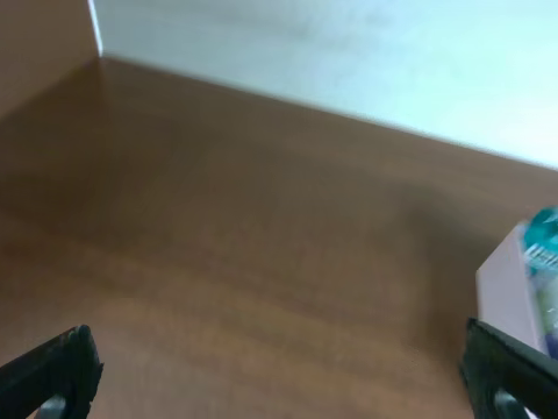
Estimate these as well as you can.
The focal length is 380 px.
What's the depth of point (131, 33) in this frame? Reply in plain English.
28.5 in.
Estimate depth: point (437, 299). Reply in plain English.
Somewhere near 17.4 in.
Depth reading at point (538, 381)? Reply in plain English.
Close to 2.6 in.
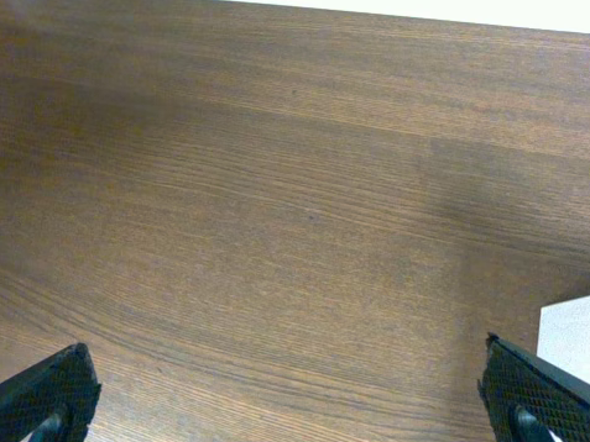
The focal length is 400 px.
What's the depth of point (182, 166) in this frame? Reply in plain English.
16.7 in.
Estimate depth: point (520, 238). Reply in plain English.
Somewhere near 14.0 in.
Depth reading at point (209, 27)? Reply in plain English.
Close to 19.1 in.
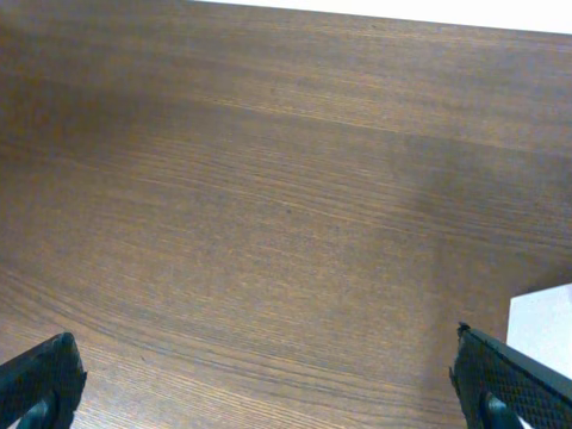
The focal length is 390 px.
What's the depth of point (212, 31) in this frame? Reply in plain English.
18.7 in.
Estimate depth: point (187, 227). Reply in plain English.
Somewhere near 15.5 in.
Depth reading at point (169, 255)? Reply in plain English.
Close to 15.1 in.
